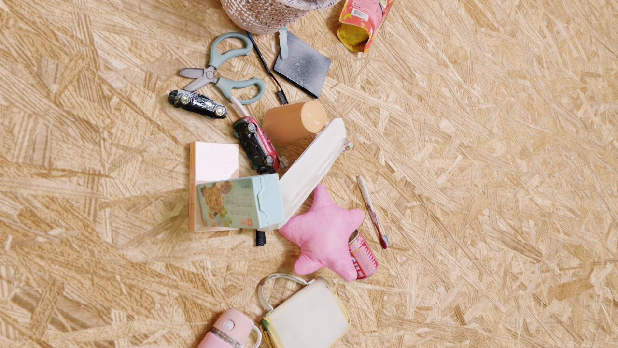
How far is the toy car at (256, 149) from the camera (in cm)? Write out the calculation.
Opposite edges: (242, 117), (272, 173)
Real size across the line of sight: about 11.9 cm
Size in pixels = sqrt((272 - 242)^2 + (173 - 117)^2) = 64 px
Focal length: about 440 px
Depth = focal length * real size / size in pixels = 440 * 11.9 / 64 = 81.8 cm
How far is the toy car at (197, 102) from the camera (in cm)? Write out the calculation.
Opposite edges: (168, 94), (227, 112)
Real size across the line of sight: about 10.5 cm
Size in pixels = sqrt((227 - 168)^2 + (112 - 94)^2) = 62 px
Depth = focal length * real size / size in pixels = 440 * 10.5 / 62 = 74.5 cm
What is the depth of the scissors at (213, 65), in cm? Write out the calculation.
Opposite edges: (183, 88), (265, 87)
Real size across the line of sight: about 14.9 cm
Size in pixels = sqrt((265 - 183)^2 + (88 - 87)^2) = 82 px
Depth = focal length * real size / size in pixels = 440 * 14.9 / 82 = 80.0 cm
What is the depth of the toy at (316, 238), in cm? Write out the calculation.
Opposite edges: (319, 184), (319, 269)
Real size across the line of sight: about 16.8 cm
Size in pixels = 269 - 184 = 85 px
Depth = focal length * real size / size in pixels = 440 * 16.8 / 85 = 87.0 cm
